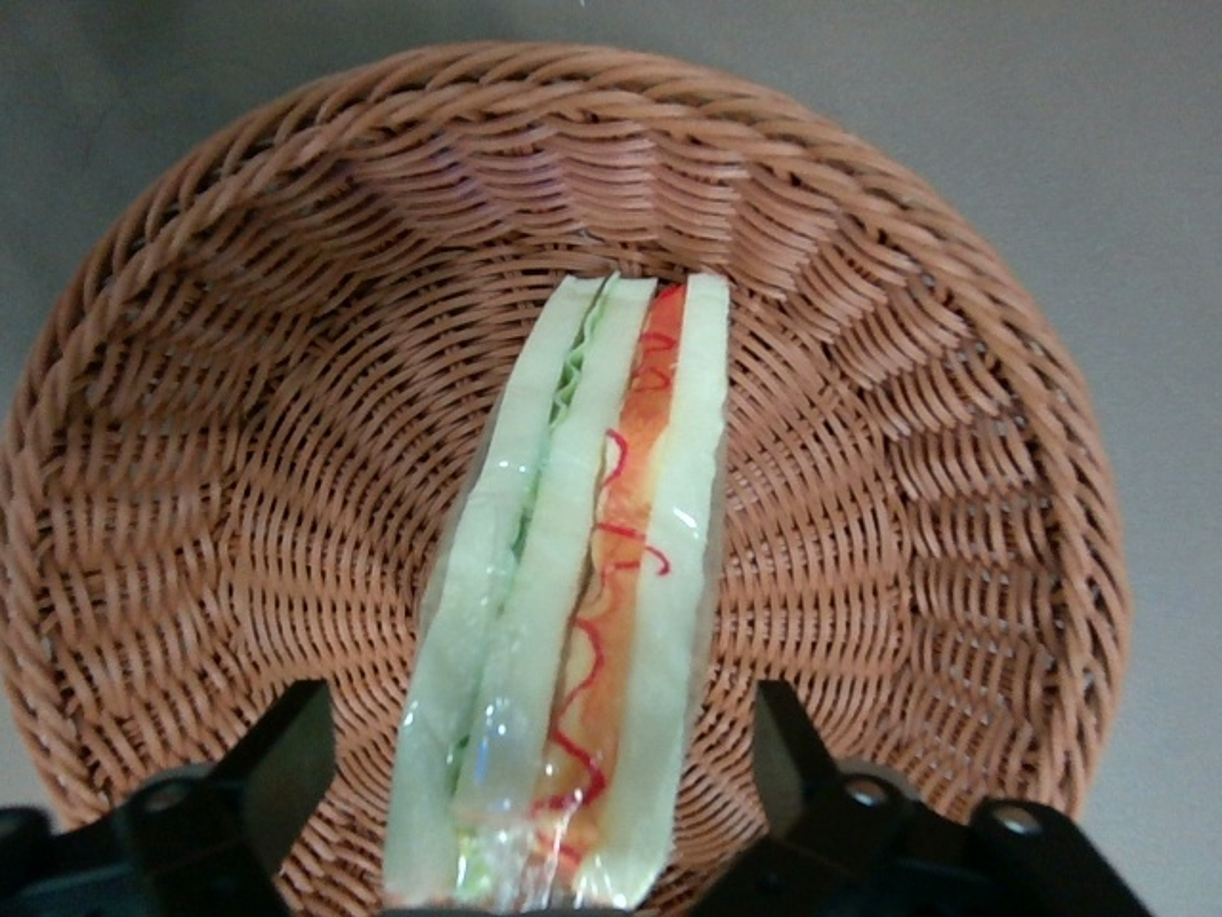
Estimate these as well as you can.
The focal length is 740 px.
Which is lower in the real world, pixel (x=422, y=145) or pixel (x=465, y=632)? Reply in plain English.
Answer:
Pixel (x=422, y=145) is lower.
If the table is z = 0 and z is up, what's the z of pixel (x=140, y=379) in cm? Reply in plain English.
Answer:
Its height is 4.1 centimetres.
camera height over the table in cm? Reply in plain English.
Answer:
It's 23.2 centimetres up.
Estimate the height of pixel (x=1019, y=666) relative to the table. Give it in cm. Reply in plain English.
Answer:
It's 4.3 centimetres up.
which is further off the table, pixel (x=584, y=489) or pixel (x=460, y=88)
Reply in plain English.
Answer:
It's pixel (x=584, y=489).
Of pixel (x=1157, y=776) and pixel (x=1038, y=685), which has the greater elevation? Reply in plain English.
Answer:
Pixel (x=1038, y=685) is higher.
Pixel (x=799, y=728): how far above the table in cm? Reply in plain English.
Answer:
Its height is 11.5 centimetres.
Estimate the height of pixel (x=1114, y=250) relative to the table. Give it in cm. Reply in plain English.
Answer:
Its height is 0.0 centimetres.
